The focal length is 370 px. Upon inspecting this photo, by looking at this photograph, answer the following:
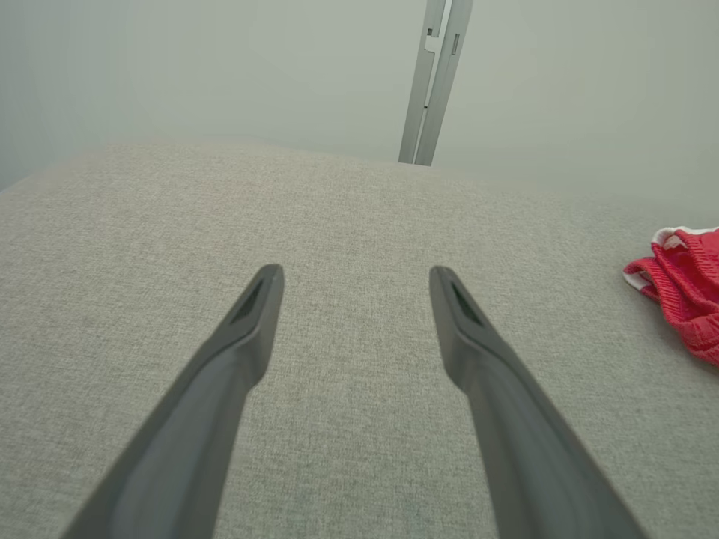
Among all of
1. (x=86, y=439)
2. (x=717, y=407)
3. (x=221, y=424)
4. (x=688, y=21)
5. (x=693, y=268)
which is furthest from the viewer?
(x=688, y=21)

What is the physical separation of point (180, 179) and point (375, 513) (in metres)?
0.34

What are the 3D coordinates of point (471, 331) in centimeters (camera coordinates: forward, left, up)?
(8.2, -2.4, -1.3)

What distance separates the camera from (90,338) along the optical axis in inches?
7.98

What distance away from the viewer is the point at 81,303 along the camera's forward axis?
22.0cm

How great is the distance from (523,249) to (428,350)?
152mm

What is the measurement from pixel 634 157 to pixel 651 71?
17.9cm

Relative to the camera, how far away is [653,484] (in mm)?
185

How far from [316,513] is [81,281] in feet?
0.68

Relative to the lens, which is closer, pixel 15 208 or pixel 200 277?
pixel 200 277

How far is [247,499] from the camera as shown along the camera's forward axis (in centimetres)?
16.0

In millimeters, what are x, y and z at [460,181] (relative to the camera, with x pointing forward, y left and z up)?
(436, -120, 105)

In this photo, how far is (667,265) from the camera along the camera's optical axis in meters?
0.28

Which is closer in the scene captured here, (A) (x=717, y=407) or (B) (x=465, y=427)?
(B) (x=465, y=427)

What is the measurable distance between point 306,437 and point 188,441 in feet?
0.43

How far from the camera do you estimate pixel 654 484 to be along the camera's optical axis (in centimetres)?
18.5

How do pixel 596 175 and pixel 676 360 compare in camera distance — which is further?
pixel 596 175

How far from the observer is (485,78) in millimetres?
703

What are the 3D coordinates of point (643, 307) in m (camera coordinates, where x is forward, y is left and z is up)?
(0.279, -0.214, -0.028)

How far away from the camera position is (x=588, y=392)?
0.22 meters

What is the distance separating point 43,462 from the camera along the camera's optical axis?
0.16 metres

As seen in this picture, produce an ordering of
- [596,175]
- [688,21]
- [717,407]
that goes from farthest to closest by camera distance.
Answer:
[596,175], [688,21], [717,407]

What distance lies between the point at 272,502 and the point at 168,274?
161 mm
